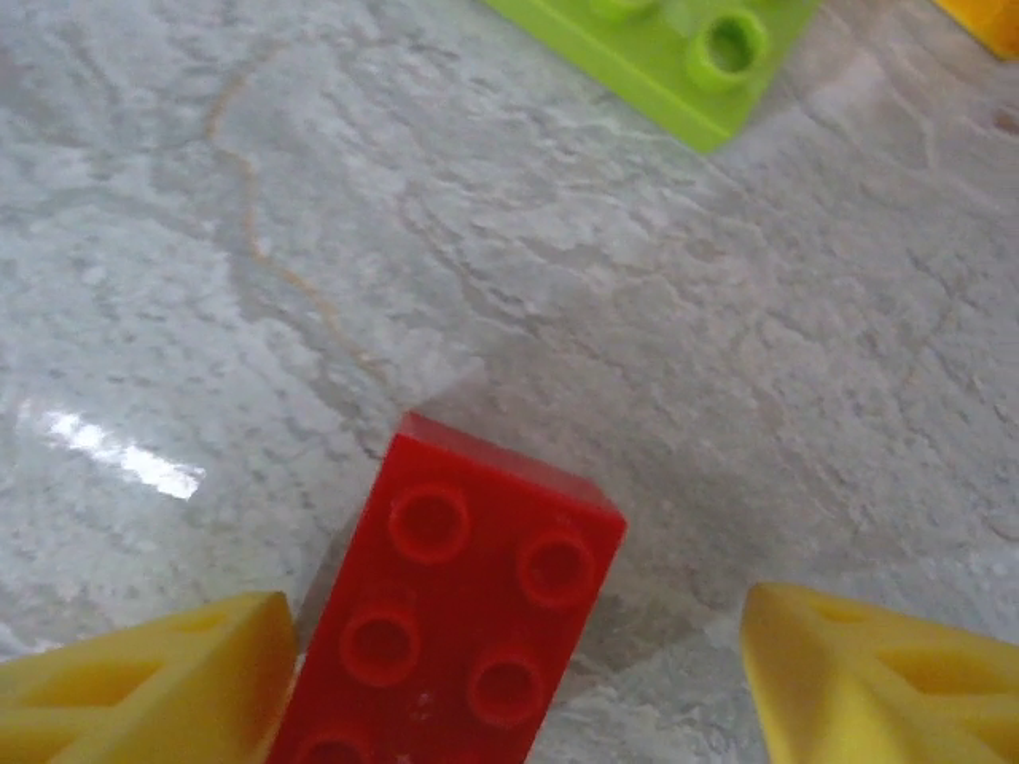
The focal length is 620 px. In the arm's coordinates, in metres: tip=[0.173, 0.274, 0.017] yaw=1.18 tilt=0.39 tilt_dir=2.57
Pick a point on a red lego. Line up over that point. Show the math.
Red lego: pixel (454, 613)
Where the gripper would land: (518, 618)
Error right in the picture ≈ -0.009 m
Error up in the picture ≈ 0.008 m
Picture right, in the arm's axes = (cos(yaw), sin(yaw)) = (cos(1.18), sin(1.18)) = (0.381, 0.925)
Picture up, in the arm's axes = (-sin(yaw), cos(yaw)) = (-0.925, 0.381)
Move = error right × picture right + error up × picture up = -0.009 × (0.381, 0.925) + 0.008 × (-0.925, 0.381) = (-0.011, -0.005) m
Goal = tip + move = (0.173, 0.274) + (-0.011, -0.005) = (0.162, 0.269) m
Distance to move = √((-0.011)² + (-0.005)²) = 0.012 m
Lined up before moving (within 0.02 m)? 0.012 < 0.02, so yes
